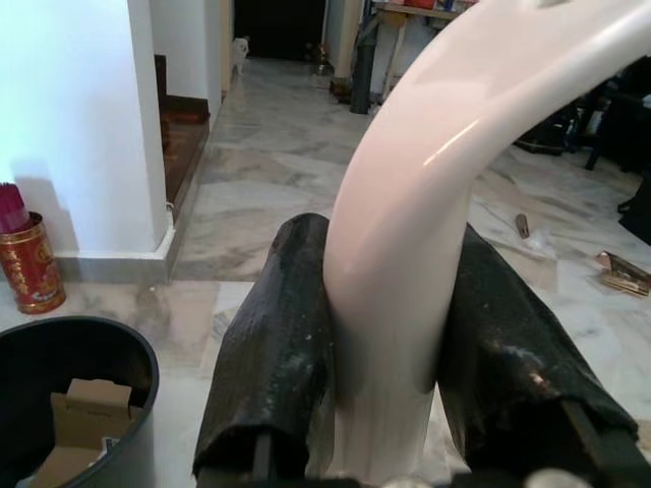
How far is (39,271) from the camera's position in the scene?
0.882 m

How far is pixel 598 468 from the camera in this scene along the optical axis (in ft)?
0.203

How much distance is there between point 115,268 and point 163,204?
0.663ft

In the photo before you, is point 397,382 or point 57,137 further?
point 57,137

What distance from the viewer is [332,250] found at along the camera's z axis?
0.061m

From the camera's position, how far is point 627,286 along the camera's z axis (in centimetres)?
131.9

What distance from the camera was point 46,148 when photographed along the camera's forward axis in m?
0.870

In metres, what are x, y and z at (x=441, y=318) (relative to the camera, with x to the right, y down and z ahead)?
(0.019, 0.013, 0.065)

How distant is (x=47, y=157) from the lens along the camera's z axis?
878mm

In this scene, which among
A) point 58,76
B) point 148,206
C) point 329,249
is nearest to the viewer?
point 329,249

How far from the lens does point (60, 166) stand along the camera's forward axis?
2.920 ft

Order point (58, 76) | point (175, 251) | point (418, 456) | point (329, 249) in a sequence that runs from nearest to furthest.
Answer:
point (329, 249) → point (418, 456) → point (58, 76) → point (175, 251)

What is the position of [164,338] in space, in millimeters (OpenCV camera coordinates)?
(-375, 226, 916)

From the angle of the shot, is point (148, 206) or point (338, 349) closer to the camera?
point (338, 349)

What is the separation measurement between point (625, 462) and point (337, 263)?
2.13 inches

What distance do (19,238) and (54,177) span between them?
157 millimetres

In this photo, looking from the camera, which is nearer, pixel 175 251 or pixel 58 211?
pixel 58 211

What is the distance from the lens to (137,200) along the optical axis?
37.47 inches

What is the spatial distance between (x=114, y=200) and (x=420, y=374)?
102.4 centimetres

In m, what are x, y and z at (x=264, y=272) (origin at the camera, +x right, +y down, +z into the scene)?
(-0.011, 0.006, 0.068)

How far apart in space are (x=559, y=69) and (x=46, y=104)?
1.024 m

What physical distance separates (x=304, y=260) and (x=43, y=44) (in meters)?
0.991

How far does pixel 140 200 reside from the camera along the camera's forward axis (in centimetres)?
95.3
